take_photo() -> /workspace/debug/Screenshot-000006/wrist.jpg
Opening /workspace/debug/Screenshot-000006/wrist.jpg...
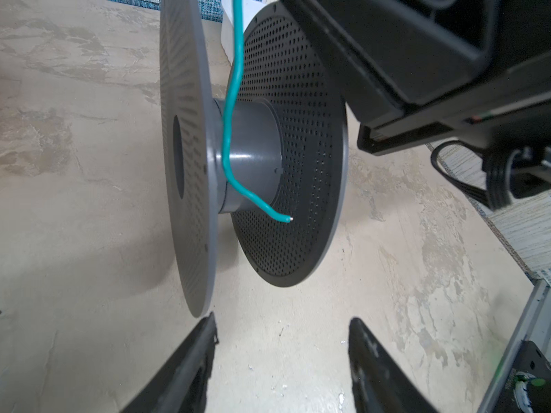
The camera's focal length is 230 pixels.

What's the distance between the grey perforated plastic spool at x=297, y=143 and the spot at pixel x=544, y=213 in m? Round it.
0.64
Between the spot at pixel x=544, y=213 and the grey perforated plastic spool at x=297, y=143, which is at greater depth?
spot at pixel x=544, y=213
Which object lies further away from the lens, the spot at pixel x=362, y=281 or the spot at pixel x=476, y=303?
spot at pixel x=476, y=303
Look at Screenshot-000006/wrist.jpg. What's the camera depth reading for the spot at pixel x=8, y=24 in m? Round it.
0.28
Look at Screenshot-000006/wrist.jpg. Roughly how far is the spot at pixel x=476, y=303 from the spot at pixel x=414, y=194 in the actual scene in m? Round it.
0.19
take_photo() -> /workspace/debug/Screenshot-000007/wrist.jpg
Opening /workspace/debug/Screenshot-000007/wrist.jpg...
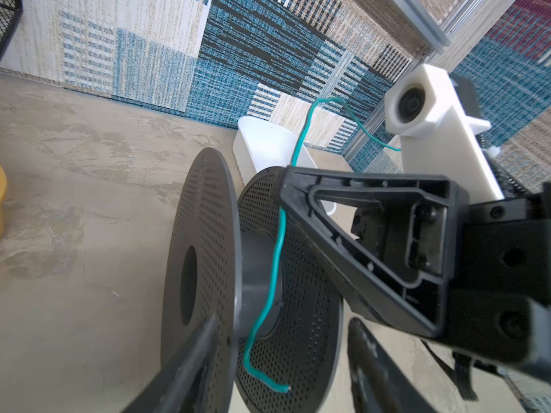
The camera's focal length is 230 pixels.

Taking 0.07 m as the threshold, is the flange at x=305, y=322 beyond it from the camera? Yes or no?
yes
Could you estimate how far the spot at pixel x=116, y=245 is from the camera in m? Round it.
0.27
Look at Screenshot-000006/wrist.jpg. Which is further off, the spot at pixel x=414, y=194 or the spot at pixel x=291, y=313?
spot at pixel x=414, y=194
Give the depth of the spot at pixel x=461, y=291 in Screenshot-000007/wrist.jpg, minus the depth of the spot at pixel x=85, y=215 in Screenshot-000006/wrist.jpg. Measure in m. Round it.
-0.13
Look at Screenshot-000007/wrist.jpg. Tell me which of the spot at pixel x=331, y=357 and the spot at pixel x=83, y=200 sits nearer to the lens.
spot at pixel x=331, y=357
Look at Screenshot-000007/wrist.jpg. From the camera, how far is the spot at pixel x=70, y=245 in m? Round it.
0.25
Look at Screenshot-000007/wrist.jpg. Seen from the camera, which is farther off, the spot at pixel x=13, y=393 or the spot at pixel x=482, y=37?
spot at pixel x=482, y=37
